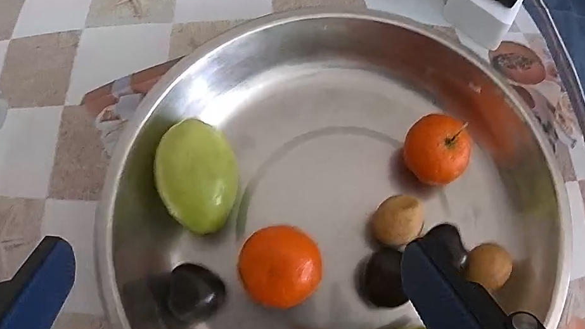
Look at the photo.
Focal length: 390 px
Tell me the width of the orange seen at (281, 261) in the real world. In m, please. 0.034 m
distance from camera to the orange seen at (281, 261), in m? 0.150 m
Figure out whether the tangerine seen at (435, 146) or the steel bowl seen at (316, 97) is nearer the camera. the tangerine
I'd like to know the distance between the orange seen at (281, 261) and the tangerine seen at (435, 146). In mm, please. 93 mm
